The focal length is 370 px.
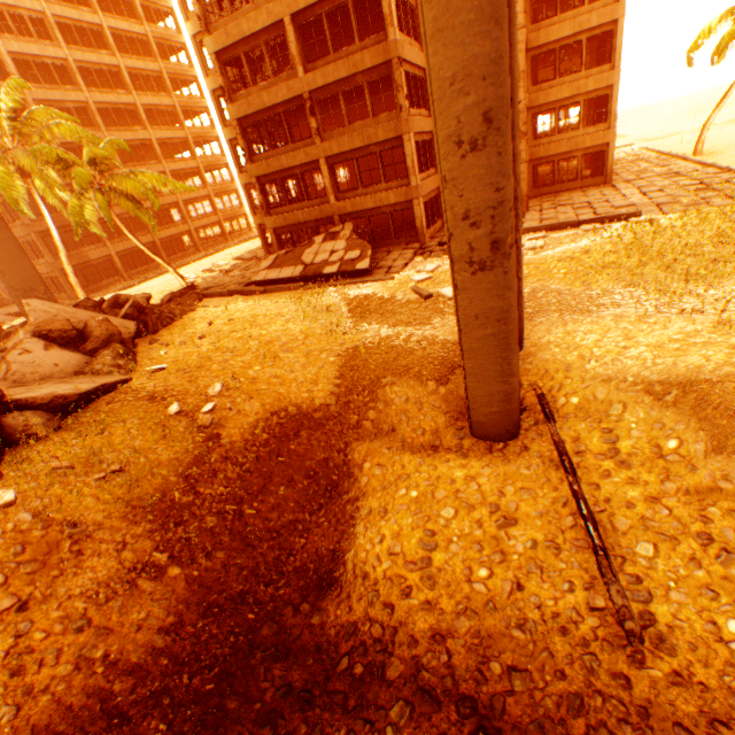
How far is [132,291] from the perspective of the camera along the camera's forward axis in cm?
2645

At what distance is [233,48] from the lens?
758 inches

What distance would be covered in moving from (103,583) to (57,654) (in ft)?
3.19

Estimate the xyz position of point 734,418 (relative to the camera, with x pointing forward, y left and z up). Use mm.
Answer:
(7125, -7114, -991)

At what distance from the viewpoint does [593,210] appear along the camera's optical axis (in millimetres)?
18984

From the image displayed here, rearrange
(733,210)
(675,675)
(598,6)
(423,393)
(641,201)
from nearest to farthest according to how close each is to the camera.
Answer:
(675,675)
(423,393)
(733,210)
(641,201)
(598,6)

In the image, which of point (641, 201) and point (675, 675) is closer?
point (675, 675)

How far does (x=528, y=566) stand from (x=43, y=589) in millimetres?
7943

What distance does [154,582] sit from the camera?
6301 millimetres

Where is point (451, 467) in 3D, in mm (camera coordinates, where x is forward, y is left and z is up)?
(8773, -2015, -2399)

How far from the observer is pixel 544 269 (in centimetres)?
1432

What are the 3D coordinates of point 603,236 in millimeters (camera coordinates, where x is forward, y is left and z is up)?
(15609, -10024, 5585)

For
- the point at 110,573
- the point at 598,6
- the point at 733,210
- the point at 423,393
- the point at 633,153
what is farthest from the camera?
the point at 633,153

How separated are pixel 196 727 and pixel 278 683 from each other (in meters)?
1.16

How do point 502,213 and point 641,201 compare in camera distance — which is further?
point 641,201

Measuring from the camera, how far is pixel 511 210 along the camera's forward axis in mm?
6785

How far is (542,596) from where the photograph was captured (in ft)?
19.8

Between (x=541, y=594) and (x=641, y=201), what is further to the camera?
(x=641, y=201)

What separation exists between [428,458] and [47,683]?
753cm

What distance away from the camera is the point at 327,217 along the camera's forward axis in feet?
72.7

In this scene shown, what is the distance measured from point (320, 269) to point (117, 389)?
39.5 ft

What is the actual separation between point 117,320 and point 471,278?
526 inches

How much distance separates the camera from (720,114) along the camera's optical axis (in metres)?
70.1
